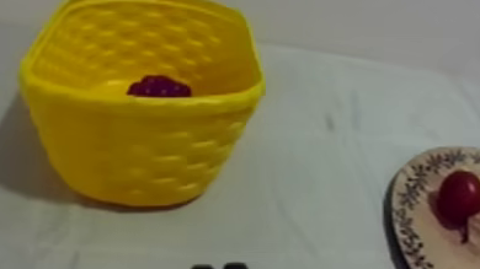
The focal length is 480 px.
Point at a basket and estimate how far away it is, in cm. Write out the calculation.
Position in the image: (142, 133)
Opposite edges: (24, 98), (260, 98)
Apparent size = 260 - 24 = 236 px
Actual size ≈ 17.6 cm
Depth = focal length × actual size / apparent size = 480 × 17.6 / 236 = 35.8 cm
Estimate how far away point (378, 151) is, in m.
0.515
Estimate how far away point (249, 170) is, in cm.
46.1
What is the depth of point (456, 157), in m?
0.509
